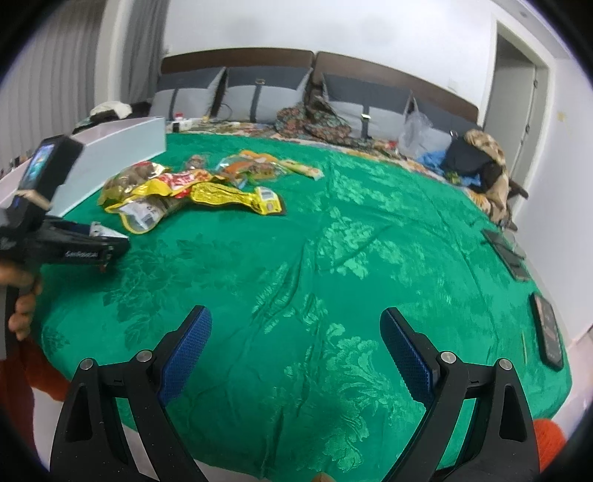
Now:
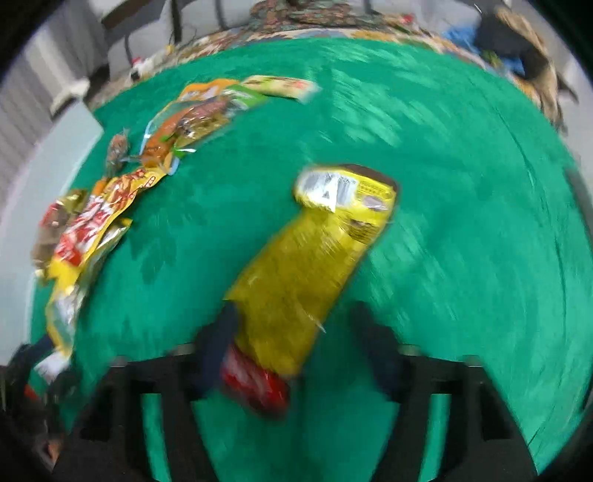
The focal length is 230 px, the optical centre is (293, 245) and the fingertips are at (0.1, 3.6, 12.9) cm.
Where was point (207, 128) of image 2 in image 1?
[266, 175]
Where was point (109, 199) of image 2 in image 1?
[194, 174]
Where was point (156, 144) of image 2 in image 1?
[233, 171]
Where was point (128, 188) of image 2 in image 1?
[211, 179]
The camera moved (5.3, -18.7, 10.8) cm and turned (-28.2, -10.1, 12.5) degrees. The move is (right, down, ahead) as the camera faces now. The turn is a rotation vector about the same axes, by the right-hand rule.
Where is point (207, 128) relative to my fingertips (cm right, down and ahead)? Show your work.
Match in image 1: (266, 175)
Lens distortion: too large to triangulate
Depth ~ 20.7 cm
Right of the camera ~ -9.0 cm
Down from the camera ~ -12.3 cm
From the fingertips = (right, down, depth) - fingertips = (-9.0, -12.3, 20.7) - (0.1, 3.6, 12.9) = (-9.1, -15.9, 7.8) cm
Is that point where the fingertips would close? no
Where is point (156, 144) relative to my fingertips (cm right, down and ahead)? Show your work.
Match in image 1: (233, 171)
Lens distortion: too large to triangulate
Depth ~ 20.8 cm
Right of the camera ~ -15.4 cm
Down from the camera ~ -11.5 cm
From the fingertips = (right, down, depth) - fingertips = (-15.4, -11.5, 20.8) - (0.1, 3.6, 12.9) = (-15.5, -15.1, 7.9) cm
Is that point where the fingertips would close? no
